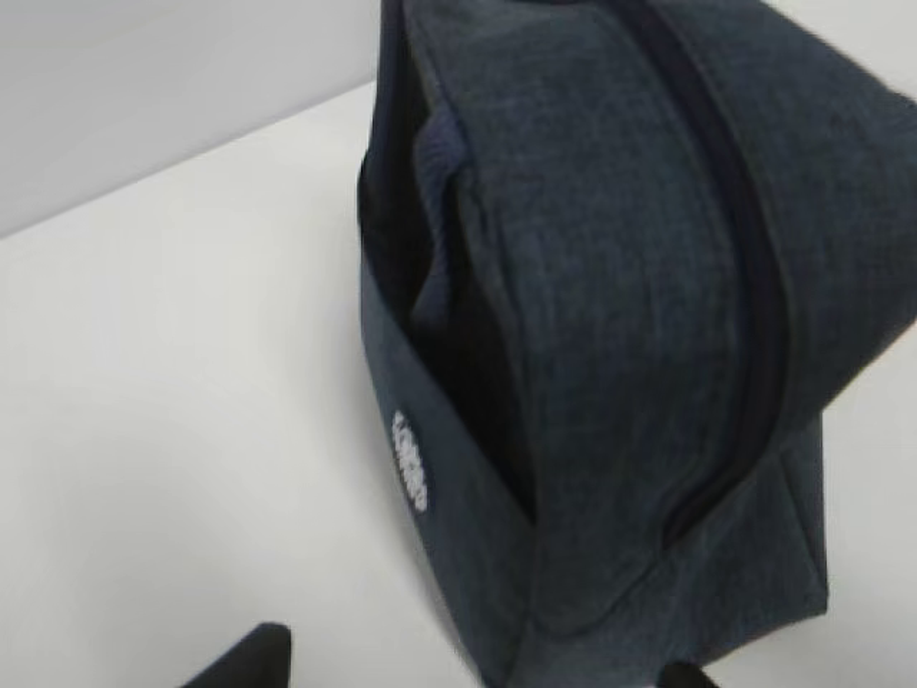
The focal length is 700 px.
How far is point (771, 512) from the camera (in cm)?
21.1
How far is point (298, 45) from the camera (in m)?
0.539
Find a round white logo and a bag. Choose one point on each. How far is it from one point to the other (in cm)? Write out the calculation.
Round white logo: pixel (403, 436), depth ≈ 24.3 cm
Bag: pixel (638, 208), depth ≈ 14.0 cm
Offset across the image ≈ 8.3 cm
Depth offset = 24.3 - 14.0 = 10.3 cm
Distance = √(offset across the image² + depth offset²) = √(8.3² + 10.3²) = 13.2 cm
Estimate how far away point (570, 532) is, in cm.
16.1
